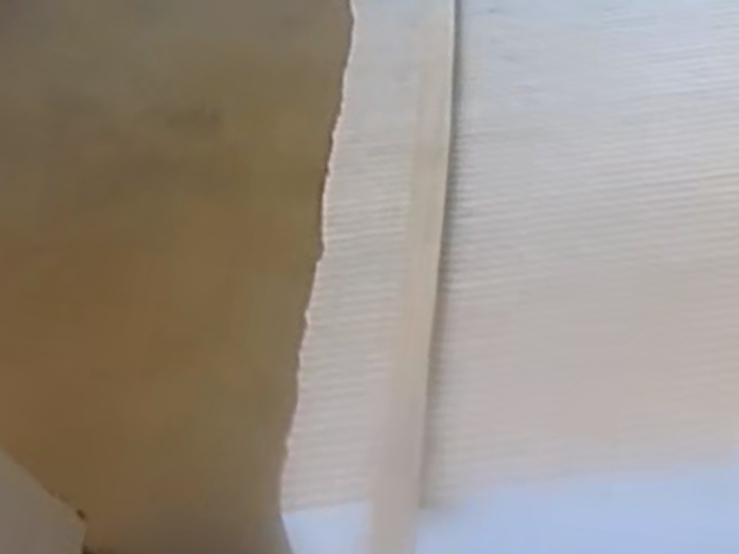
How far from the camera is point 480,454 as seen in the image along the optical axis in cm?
96.6

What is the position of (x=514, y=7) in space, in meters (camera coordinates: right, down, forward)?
(0.163, -0.301, 1.197)

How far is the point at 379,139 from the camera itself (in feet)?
3.78

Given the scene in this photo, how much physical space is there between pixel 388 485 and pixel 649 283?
0.30 meters

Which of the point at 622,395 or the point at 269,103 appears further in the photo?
the point at 269,103

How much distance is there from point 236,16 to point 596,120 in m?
1.57

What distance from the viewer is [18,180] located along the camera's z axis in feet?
5.87

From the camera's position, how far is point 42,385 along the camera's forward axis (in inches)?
69.17

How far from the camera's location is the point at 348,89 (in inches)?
47.53

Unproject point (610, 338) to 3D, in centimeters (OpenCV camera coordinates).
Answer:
(22.1, 5.6, 98.5)

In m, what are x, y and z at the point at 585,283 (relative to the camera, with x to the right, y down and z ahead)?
(0.203, 0.006, 1.006)

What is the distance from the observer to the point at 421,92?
1163 millimetres

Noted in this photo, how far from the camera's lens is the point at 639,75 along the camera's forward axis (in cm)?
111.3

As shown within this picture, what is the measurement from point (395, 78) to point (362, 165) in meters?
0.11

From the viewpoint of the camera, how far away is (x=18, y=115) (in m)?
1.78

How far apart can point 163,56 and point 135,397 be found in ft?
1.77

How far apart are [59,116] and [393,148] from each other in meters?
0.84

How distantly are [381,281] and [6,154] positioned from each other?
93.2cm

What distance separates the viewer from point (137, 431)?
175.0 centimetres

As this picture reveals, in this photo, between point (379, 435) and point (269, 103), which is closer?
point (379, 435)
